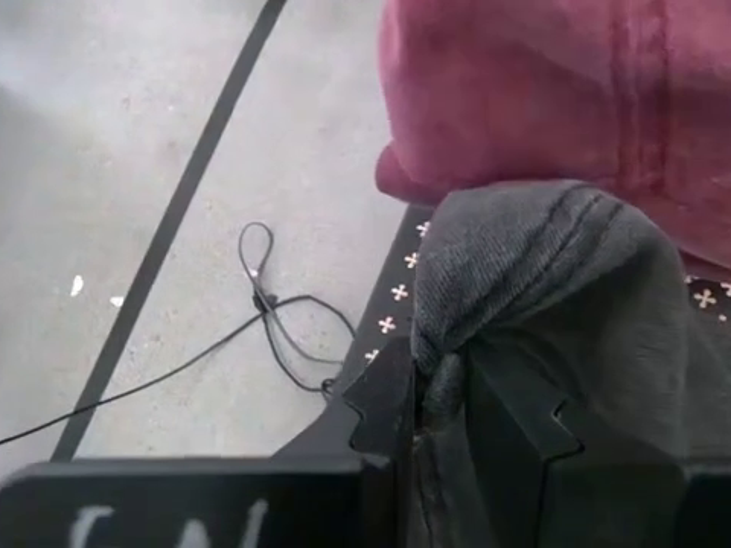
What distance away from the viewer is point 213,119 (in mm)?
1572

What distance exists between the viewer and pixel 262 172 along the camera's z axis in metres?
1.471

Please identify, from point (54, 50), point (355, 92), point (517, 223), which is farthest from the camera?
point (54, 50)

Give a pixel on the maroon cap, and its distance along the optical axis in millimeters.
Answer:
[666, 124], 118 millimeters

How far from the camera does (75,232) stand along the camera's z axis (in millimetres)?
1627

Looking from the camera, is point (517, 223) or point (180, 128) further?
point (180, 128)

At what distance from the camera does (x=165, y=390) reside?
1385mm

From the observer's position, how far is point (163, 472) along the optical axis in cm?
3.5

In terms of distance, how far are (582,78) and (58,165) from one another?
1.977 metres

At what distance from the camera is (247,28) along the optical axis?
5.338 feet

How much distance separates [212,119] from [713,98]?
5.347 ft

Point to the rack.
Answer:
(407,289)

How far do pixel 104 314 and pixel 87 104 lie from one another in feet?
2.541

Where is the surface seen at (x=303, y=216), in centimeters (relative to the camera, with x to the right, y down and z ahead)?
(-17.0, -15.9, 139.5)

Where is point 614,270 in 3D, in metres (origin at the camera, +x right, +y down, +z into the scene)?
(0.055, -0.001, 0.106)

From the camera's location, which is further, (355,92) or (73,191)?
(73,191)

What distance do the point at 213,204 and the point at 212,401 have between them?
56.9cm

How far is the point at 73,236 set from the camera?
162.6 cm

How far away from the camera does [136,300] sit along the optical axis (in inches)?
58.76
